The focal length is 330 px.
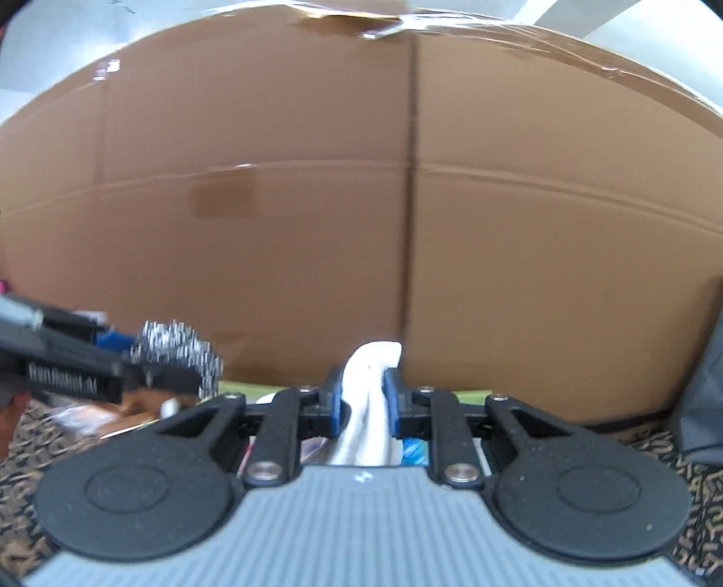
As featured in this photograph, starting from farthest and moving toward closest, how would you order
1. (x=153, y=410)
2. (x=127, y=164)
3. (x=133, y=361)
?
1. (x=153, y=410)
2. (x=127, y=164)
3. (x=133, y=361)

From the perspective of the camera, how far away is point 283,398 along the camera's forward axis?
0.088 meters

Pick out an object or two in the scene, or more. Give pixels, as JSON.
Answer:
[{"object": "steel wool", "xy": [179, 350]}, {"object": "white cloth", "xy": [368, 407]}]

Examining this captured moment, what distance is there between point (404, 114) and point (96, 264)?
1.137 feet

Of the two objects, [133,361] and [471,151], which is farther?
[471,151]

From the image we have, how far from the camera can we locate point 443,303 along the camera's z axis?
0.262 metres

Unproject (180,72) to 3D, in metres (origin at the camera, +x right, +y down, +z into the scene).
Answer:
(-0.162, -0.201, 0.228)

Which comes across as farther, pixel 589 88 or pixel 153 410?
pixel 153 410

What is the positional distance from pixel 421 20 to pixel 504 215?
170 mm

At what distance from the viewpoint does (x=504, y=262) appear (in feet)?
0.800

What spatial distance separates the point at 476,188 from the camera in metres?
0.232

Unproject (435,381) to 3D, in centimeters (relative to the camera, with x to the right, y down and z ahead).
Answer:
(6.8, 7.7, 28.1)

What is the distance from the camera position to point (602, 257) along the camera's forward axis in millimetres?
229

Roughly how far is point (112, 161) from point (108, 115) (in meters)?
0.054

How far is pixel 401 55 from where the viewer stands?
0.210 meters

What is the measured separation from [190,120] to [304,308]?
196 mm

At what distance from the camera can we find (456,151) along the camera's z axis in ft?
0.745

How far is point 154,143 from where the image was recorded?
0.250 meters
